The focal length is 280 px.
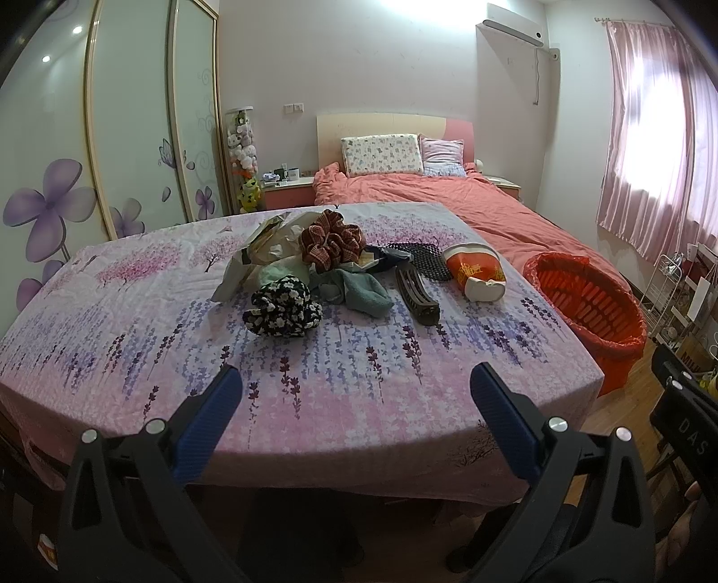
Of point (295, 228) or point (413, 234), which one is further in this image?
point (413, 234)

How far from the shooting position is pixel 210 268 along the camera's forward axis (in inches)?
16.26

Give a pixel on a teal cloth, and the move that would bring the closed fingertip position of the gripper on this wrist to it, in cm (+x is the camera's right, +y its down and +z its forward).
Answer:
[363,294], offset (0.5, -3.4, 18.4)

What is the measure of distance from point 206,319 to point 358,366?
0.663 ft

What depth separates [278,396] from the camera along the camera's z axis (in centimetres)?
22.7

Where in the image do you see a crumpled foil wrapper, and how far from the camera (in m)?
(265,242), 0.360 m

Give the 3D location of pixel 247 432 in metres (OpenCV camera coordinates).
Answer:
(-0.092, 0.113, 0.194)

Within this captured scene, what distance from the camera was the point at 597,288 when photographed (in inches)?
17.17

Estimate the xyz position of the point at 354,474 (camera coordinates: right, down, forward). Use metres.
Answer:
(-0.005, 0.148, 0.194)

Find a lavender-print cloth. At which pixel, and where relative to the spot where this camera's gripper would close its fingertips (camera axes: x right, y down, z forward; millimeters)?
(134, 323), offset (-319, 7, 164)

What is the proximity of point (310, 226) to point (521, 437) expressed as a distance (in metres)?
0.322

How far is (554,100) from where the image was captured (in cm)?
195.3

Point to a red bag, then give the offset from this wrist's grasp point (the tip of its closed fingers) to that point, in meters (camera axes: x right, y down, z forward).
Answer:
[583, 305], offset (0.501, -0.009, 0.341)

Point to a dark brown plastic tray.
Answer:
(417,295)

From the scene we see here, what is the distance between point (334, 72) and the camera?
1807mm

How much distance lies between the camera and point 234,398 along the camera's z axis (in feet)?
0.329

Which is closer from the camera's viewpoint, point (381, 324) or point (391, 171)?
point (381, 324)

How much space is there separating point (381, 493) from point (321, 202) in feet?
5.318

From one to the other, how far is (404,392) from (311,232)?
0.210m

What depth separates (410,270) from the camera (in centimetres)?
37.4

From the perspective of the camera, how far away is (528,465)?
6.0cm

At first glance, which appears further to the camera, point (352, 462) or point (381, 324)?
point (381, 324)

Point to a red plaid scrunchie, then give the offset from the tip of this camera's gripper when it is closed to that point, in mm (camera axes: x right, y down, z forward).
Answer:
[330, 239], offset (-37, -102, 208)
